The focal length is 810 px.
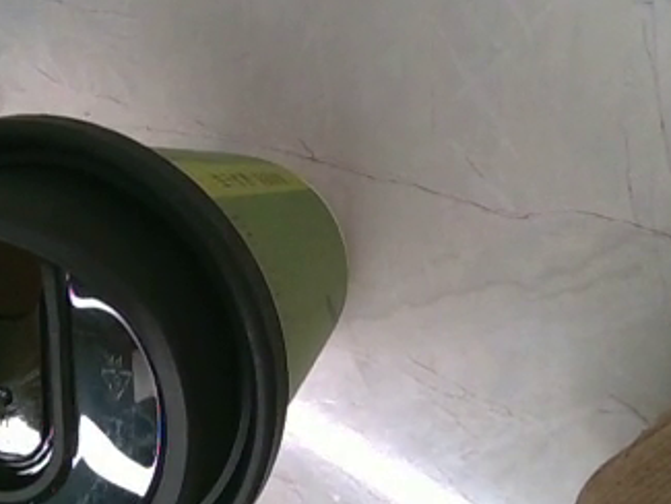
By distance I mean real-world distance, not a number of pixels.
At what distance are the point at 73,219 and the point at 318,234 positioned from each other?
0.095m

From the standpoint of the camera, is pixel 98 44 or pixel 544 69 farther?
pixel 98 44

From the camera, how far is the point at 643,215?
0.708 feet

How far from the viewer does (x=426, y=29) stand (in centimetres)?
22.2

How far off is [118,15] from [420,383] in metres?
0.143

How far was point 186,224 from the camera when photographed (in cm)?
12.8

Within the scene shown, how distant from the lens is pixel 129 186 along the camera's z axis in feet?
0.425

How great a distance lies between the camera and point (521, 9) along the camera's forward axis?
0.215 metres

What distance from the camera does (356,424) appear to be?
0.246m

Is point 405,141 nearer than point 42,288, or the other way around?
point 42,288

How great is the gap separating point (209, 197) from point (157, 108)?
12.2 centimetres

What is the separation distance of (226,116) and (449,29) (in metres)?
0.068

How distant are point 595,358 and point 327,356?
0.074 metres

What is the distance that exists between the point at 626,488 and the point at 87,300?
112 mm

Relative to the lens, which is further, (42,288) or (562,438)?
(562,438)

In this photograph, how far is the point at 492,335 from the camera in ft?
0.757

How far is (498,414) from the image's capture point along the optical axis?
234 millimetres

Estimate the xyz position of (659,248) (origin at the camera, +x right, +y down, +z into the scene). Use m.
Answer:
(0.081, -0.001, 0.216)

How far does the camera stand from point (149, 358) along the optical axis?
11.9 centimetres

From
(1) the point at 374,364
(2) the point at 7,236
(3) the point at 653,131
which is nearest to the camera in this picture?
(2) the point at 7,236

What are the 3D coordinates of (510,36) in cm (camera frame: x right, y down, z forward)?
(4.4, -5.5, 21.7)

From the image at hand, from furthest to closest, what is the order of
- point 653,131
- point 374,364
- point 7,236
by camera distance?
point 374,364, point 653,131, point 7,236

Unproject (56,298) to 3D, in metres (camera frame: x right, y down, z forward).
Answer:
(-0.043, 0.007, 0.122)
